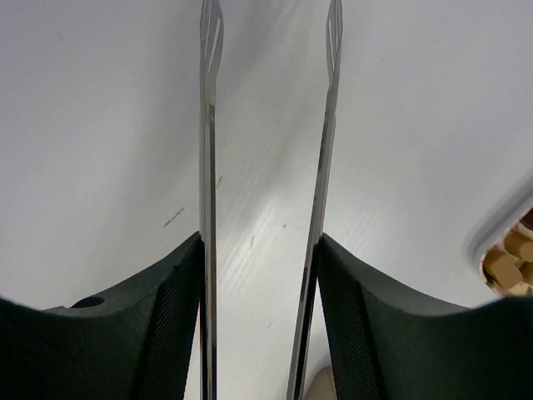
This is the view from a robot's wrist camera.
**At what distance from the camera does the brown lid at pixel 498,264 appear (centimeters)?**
roughly 26.1 centimeters

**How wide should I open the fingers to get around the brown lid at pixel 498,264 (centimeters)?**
roughly 2.2 centimeters

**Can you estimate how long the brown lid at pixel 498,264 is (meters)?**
roughly 0.035 meters

